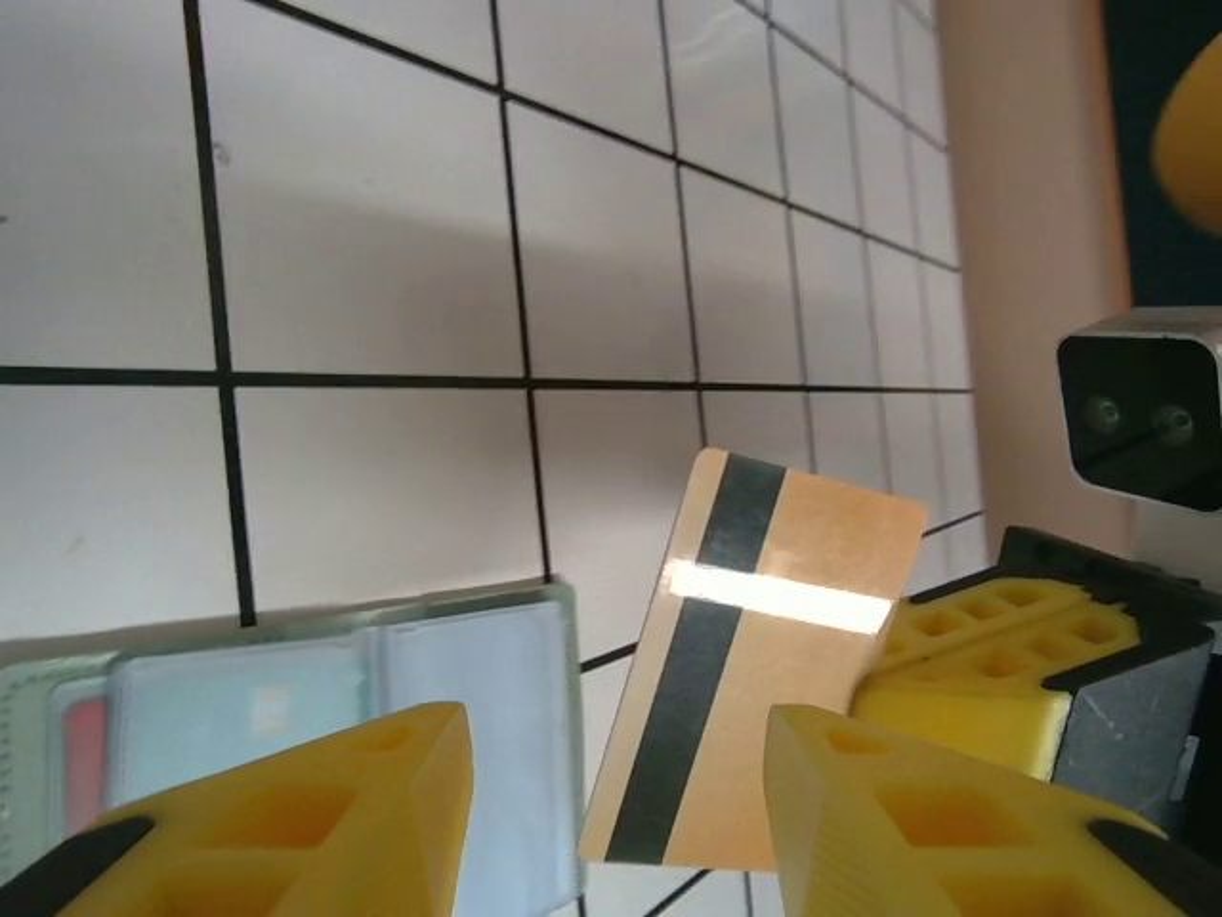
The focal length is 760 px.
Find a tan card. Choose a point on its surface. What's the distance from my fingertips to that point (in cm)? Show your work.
Where the fingertips would meet: pixel (618, 738), depth ~ 9.4 cm
Tan card: pixel (787, 564), depth ~ 14.6 cm
Ahead = object depth - fingertip depth = 14.6 - 9.4 = 5.2 cm
Right of the fingertips ~ 3.4 cm
Down from the fingertips ~ -1.5 cm
Total distance = sqrt(ahead**2 + right**2 + down**2) = sqrt(5.2**2 + 3.4**2 + (-1.5)**2) = 6.4 cm
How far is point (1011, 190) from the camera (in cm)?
64.4
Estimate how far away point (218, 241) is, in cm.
18.3
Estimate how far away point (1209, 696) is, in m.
0.159
